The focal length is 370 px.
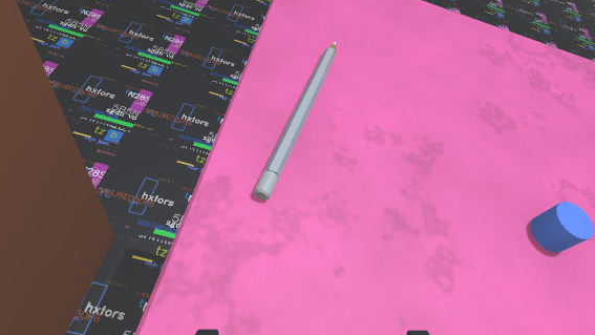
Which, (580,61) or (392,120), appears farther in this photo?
(580,61)

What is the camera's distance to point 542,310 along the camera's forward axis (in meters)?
0.196

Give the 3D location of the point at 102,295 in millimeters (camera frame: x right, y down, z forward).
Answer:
(-486, 319, 956)

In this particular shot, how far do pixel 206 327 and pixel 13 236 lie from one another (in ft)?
1.905

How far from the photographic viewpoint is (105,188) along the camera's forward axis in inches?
43.54

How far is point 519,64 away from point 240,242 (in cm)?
29.4

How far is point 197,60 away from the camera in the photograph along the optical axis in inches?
57.65

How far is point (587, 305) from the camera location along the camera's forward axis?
0.671ft

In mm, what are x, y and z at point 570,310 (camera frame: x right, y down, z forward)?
(148, 77, 200)

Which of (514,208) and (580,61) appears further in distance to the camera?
(580,61)

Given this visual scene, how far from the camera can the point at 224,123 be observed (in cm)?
21.5

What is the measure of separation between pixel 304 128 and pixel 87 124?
3.903 feet

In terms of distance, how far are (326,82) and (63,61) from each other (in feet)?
4.531

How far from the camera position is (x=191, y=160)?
4.005 ft

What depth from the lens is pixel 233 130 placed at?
0.213 meters

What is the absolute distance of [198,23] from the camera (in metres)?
1.579
